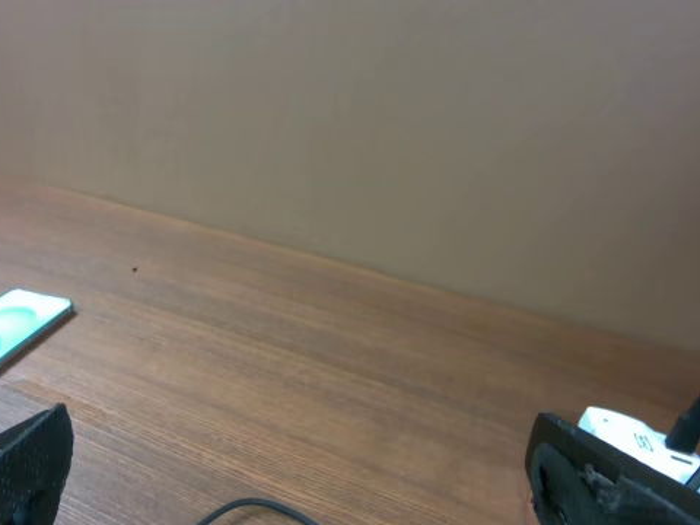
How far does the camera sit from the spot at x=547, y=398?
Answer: Looks like 459 mm.
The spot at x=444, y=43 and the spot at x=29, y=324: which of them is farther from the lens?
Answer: The spot at x=444, y=43 is deeper.
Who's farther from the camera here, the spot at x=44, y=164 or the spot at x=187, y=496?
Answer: The spot at x=44, y=164, by depth.
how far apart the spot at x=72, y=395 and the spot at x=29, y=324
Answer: It comes to 100 mm.
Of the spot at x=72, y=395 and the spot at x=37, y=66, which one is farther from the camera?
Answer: That's the spot at x=37, y=66.
